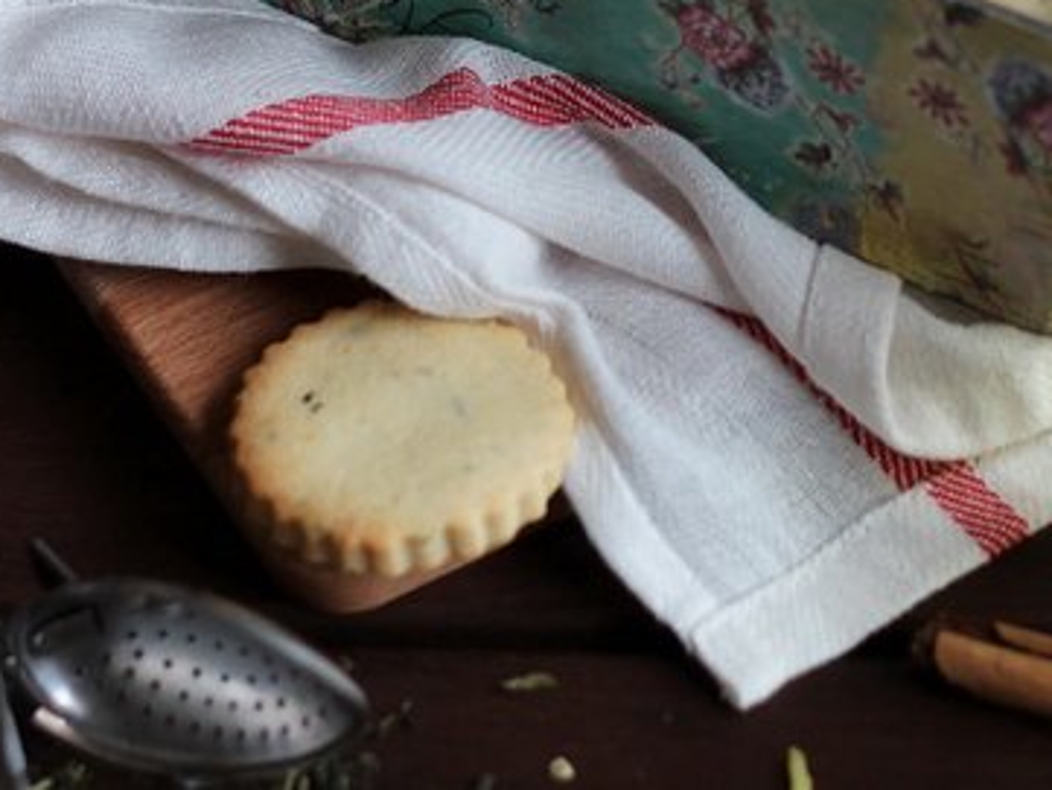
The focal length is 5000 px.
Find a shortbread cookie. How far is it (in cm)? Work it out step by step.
Location: (397, 438)
Opposite edges: (231, 456), (572, 424)
Size in pixels = √((572 - 231)² + (456 - 424)²) = 342 px
Physical size ≈ 4.9 cm
Depth = focal length × physical size / size in pixels = 5000 × 4.9 / 342 = 71.6 cm
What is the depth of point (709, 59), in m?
0.731
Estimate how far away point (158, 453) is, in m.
0.741
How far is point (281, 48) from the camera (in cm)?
76.1
